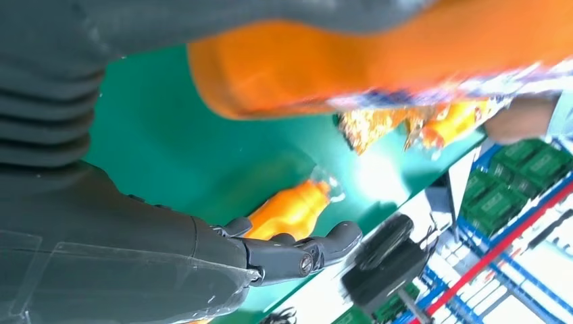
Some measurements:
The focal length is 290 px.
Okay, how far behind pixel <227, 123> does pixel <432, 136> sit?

7.4 inches

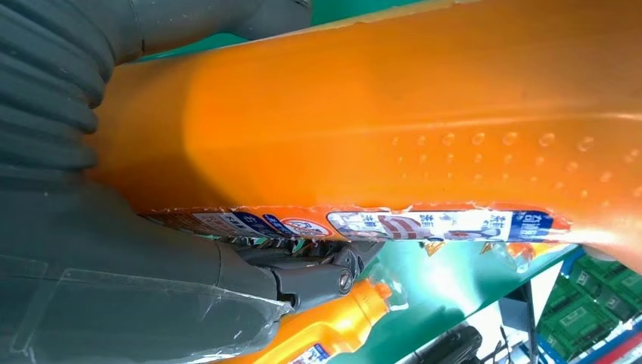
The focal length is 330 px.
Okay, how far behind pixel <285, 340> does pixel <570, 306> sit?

82.1 inches

